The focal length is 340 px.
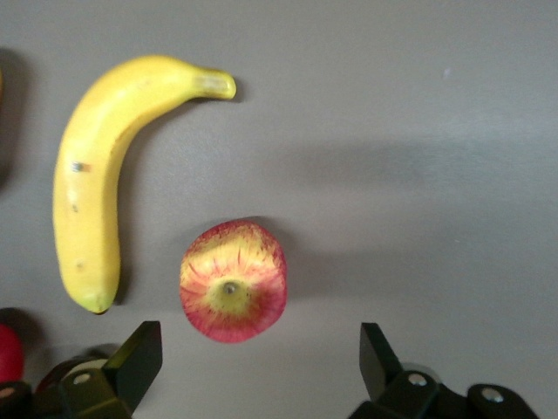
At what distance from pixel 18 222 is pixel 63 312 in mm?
76

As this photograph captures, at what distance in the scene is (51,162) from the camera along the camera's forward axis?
24.6 cm

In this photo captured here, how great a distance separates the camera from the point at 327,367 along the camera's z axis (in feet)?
0.884

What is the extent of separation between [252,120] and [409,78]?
0.377ft

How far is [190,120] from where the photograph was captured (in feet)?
0.793

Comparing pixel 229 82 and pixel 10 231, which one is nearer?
pixel 229 82

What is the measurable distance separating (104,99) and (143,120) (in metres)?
0.025

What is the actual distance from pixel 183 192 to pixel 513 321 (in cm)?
27.5

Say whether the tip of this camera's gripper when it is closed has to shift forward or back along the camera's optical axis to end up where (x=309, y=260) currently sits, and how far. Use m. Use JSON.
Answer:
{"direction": "forward", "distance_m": 0.092}

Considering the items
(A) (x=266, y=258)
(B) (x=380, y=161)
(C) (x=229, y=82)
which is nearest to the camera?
(A) (x=266, y=258)

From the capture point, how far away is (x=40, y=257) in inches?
10.08

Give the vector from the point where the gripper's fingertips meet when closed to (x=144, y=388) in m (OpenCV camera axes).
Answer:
(-0.044, 0.007, -0.031)

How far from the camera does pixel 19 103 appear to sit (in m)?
0.239

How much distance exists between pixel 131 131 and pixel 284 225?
0.402 ft

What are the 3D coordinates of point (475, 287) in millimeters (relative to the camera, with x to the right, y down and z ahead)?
(150, 58, 260)

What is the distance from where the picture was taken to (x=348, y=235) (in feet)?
0.833

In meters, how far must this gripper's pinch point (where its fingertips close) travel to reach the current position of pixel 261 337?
0.108

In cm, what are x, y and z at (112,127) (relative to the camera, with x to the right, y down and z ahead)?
(-10.5, -5.3, 20.8)

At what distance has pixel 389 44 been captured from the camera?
0.768 feet

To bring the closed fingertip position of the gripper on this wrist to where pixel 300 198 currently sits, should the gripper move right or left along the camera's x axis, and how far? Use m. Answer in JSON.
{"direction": "right", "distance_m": 0.024}

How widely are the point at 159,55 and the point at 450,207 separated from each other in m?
0.227

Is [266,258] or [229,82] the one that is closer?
[266,258]

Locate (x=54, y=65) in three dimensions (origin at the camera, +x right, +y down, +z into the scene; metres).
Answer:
(-0.160, -0.104, 0.236)

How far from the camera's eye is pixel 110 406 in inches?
3.33

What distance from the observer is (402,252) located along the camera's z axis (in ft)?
0.840

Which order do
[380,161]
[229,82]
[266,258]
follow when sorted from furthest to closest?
1. [380,161]
2. [229,82]
3. [266,258]

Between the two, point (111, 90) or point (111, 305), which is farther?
point (111, 305)
